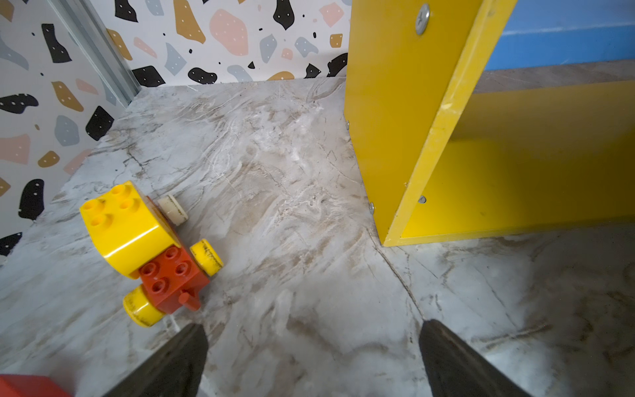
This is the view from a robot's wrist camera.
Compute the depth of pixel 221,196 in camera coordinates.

0.231 m

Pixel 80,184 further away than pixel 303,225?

Yep

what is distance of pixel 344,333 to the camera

0.153 m

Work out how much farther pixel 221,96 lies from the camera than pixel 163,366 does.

0.287 m

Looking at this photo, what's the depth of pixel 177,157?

0.271 m

